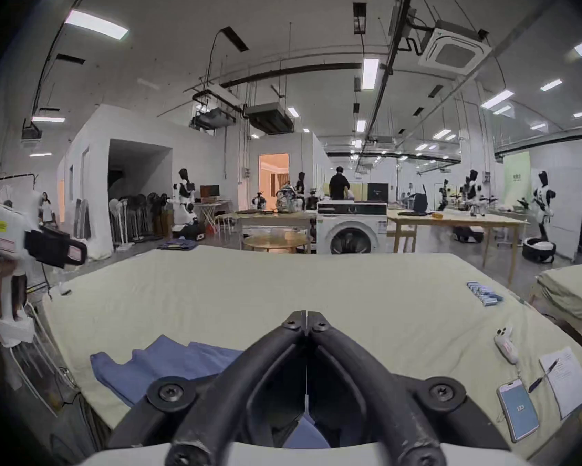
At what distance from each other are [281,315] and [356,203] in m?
1.203

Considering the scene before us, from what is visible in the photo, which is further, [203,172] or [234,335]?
[203,172]

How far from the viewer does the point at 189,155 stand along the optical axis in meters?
5.004

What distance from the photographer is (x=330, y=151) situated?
8426mm

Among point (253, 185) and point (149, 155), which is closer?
point (149, 155)

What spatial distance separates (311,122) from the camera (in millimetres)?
8136

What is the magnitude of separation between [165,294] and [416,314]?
0.888 meters

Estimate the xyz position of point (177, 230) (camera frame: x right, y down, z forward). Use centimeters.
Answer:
(-239.1, -3.9, 368.7)

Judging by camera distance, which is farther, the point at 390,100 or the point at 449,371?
the point at 390,100

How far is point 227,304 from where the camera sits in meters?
0.624

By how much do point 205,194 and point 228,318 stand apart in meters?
5.534

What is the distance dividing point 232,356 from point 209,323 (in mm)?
161

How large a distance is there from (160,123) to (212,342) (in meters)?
5.659

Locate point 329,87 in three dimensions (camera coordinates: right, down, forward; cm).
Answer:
(139.1, -568.4, 618.2)

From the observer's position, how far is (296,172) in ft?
21.139

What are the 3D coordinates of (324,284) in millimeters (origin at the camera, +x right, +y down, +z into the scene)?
(133, 208, 769)

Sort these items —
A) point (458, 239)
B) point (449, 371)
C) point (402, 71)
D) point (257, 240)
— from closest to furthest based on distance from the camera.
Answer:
point (449, 371), point (257, 240), point (458, 239), point (402, 71)

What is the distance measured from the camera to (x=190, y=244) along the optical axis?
1284mm

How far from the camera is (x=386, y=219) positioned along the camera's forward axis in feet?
4.785

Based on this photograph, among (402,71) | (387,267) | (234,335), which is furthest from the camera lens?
(402,71)

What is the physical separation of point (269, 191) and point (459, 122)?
24.154 ft

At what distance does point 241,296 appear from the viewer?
0.680 m

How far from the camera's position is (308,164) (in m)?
6.293
